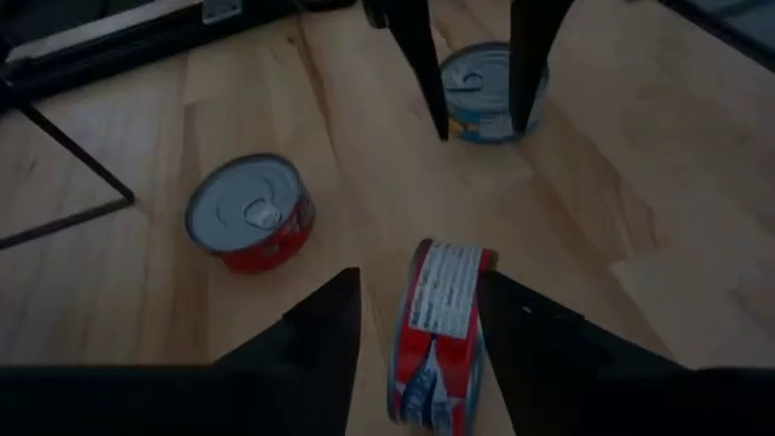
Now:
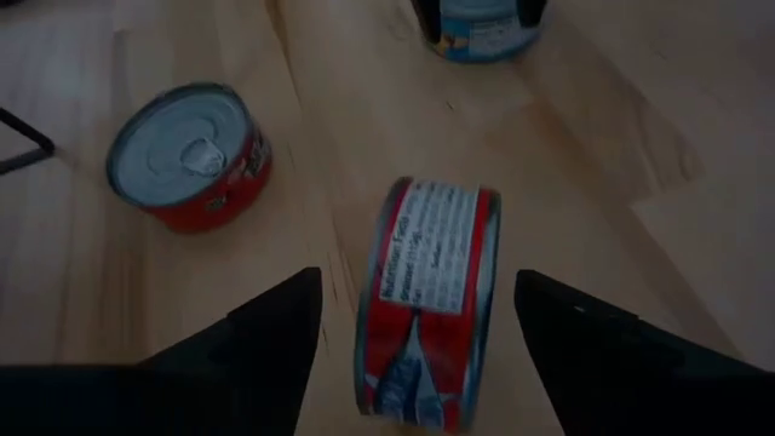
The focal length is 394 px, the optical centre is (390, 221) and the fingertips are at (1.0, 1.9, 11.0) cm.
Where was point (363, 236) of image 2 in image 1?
[391, 285]
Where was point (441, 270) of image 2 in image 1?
[452, 307]
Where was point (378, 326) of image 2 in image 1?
[406, 347]
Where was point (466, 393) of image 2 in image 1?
[471, 400]
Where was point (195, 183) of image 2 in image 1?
[255, 234]
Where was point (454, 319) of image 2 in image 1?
[461, 342]
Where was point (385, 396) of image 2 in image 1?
[409, 400]
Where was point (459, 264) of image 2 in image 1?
[465, 303]
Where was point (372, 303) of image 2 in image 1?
[403, 329]
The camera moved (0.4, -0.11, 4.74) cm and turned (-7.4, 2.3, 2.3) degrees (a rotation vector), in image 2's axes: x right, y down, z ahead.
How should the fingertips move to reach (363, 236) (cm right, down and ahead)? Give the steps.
Same point in image 1: (391, 285)
Lens distortion: small, but there's too little parallax to triangulate reliably
Depth by eye ≈ 20.8 cm
Right of the camera = (x − centre x) × depth / focal length = (363 − 390) × 20.8 / 394 = -1.4 cm
Down from the camera = (y − centre y) × depth / focal length = (236 − 221) × 20.8 / 394 = 0.8 cm
Offset = (right, down, depth) − fingertips = (-1.4, 0.8, 20.8) − (1.0, 1.9, 11.0) = (-2.4, -1.1, 9.8) cm
Between the fingers? no
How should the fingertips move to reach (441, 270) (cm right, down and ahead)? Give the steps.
Same point in image 1: (452, 307)
Lens distortion: small
With the camera's turn undone = (452, 307) rotated by (7.4, -2.3, -2.3) degrees = (437, 252)
Shift in y = 252 − 270 = -18 px
Pixels from centre = 252 − 221 = 31 px
Depth = (focal length × move down − pixels from centre × move ahead) / shift = (394 × (-0.11) − 31 × 4.74) / (-18) = (-43.34 − 146.94) / (-18) = -190.28 / (-18) = 10.6 cm
Right of the camera = (x − centre x) × depth / focal length = (441 − 390) × 10.6 / 394 = 1.4 cm
Down from the camera = (y − centre y) × depth / focal length = (270 − 221) × 10.6 / 394 = 1.3 cm
Offset = (right, down, depth) − fingertips = (1.4, 1.3, 10.6) − (1.0, 1.9, 11.0) = (0.4, -0.6, -0.4) cm
Between the fingers? yes
